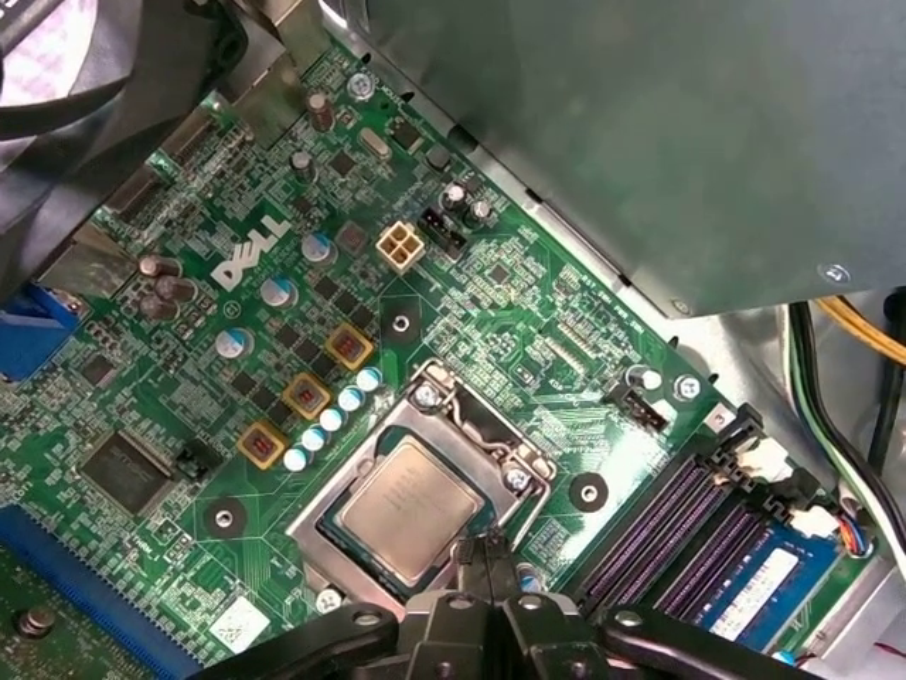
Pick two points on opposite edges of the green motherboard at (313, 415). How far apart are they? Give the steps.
Physical size: about 16.0 cm
Opposite edges: (139, 607), (510, 200)
Size in pixels = sqrt((510 - 139)^2 + (607 - 200)^2) = 551 px
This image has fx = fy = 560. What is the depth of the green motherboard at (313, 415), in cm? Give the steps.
Depth = focal length * physical size / size in pixels = 560 * 16.0 / 551 = 16.3 cm
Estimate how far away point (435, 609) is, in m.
0.105
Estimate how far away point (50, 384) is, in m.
0.158
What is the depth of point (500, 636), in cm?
10.8
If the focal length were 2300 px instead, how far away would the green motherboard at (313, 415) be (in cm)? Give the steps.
Depth = focal length * physical size / size in pixels = 2300 * 16.0 / 551 = 66.8 cm
